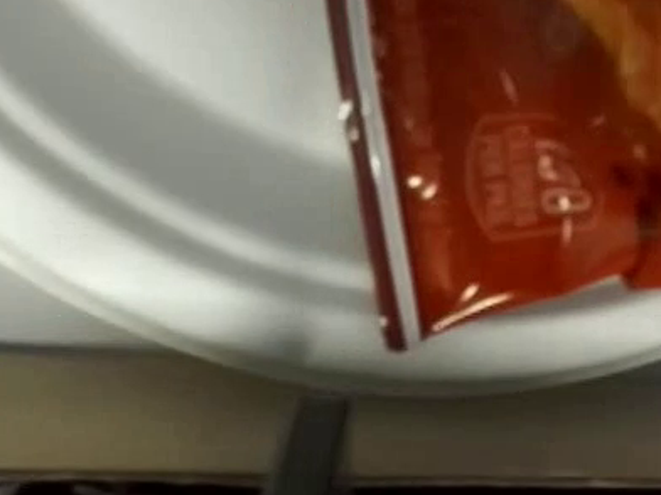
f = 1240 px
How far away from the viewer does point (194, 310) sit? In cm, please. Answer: 17.4 centimetres
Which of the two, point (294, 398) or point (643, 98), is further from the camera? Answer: Point (294, 398)
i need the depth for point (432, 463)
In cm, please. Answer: 17.1 centimetres
